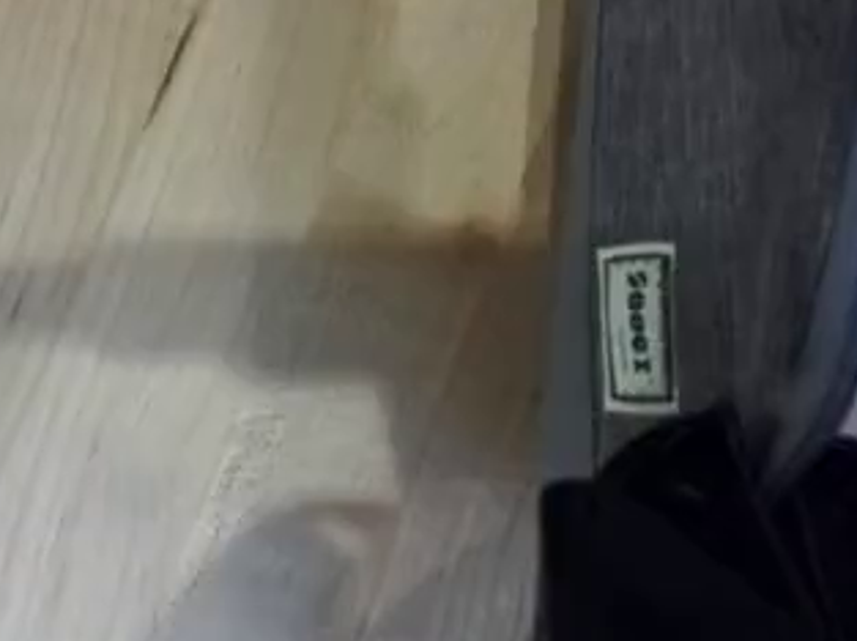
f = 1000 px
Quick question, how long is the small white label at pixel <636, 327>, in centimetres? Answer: close to 3.6 centimetres
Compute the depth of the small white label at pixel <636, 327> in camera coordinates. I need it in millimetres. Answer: Roughly 206 millimetres.
